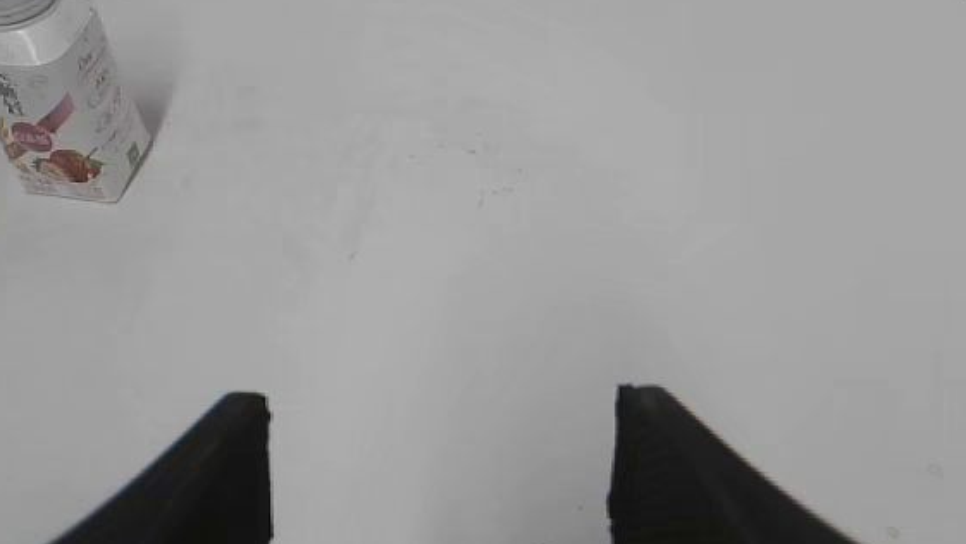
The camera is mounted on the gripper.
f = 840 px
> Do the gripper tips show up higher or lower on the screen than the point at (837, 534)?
The gripper tips are higher in the shot.
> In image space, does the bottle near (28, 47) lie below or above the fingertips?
The bottle near (28, 47) appears above the fingertips in the photo.
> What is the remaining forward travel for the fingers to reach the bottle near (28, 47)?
Estimated 299 mm.
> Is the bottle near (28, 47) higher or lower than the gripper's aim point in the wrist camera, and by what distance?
Estimate: 8 mm up.
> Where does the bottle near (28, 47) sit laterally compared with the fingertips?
Something like 182 mm to the left.
